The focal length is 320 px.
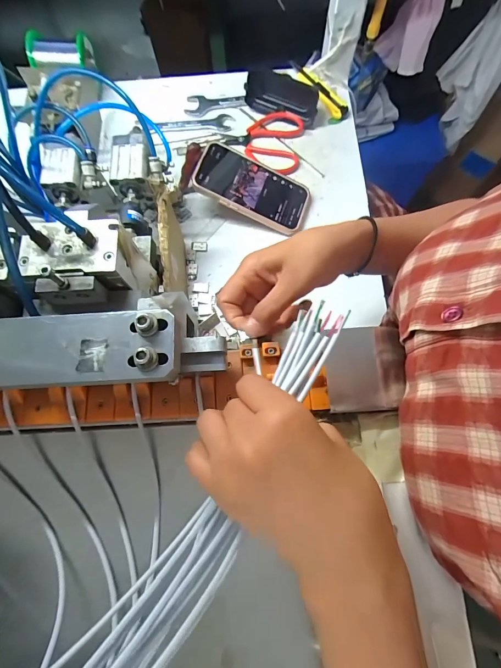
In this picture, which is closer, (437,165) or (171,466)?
(171,466)

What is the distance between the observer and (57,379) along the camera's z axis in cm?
18.0

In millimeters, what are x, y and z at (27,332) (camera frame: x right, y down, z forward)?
(-129, -1, 186)

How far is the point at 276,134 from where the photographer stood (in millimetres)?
479

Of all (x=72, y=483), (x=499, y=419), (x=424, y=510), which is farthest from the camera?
(x=72, y=483)

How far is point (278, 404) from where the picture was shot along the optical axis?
0.538 ft

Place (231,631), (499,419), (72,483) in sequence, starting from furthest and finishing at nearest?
(72,483) → (231,631) → (499,419)

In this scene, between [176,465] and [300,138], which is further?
[300,138]

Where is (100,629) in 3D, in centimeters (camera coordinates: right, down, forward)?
(-8.5, 16.6, 18.1)

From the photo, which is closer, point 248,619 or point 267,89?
point 248,619

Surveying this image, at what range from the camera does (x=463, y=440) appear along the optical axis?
17.3 centimetres

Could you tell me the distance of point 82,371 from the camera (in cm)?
18.0

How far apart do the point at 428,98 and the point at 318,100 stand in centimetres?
61.2

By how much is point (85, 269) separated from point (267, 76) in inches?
16.96

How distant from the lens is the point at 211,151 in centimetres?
41.6

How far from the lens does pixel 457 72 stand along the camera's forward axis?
76.8cm

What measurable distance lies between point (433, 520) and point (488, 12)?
38.36 inches

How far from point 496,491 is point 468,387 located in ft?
0.166

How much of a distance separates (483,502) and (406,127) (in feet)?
3.428

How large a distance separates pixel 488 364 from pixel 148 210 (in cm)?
42.3

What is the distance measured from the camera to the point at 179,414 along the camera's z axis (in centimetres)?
25.0

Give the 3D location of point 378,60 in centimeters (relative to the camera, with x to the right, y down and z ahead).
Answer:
(29.9, -63.8, 75.2)

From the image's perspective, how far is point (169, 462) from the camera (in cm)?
25.4
